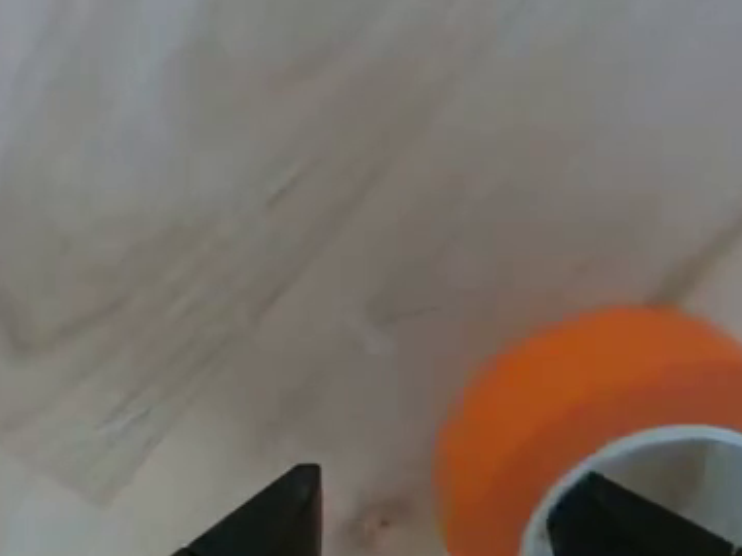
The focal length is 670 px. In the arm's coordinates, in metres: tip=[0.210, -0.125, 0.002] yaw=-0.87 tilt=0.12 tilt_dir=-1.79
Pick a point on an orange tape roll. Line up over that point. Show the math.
Orange tape roll: at (633, 396)
Going straight down, the gripper lands at: (431, 485)
Error right in the picture ≈ 0.026 m
Error up in the picture ≈ 0.021 m
Picture right, in the arm's axes = (cos(yaw), sin(yaw)) = (cos(-0.87), sin(-0.87)) = (0.645, -0.764)
Picture up, in the arm's axes = (-sin(yaw), cos(yaw)) = (0.764, 0.645)
Move = error right · picture right + error up · picture up = 0.026 · (0.645, -0.764) + 0.021 · (0.764, 0.645) = (0.033, -0.006) m
Target = tip + move = (0.210, -0.125) + (0.033, -0.006) = (0.243, -0.131) m
Distance to move = √(0.033² + (-0.006)²) = 0.034 m
Lined up before the move (within 0.02 m)? 0.034 ≥ 0.02, so no
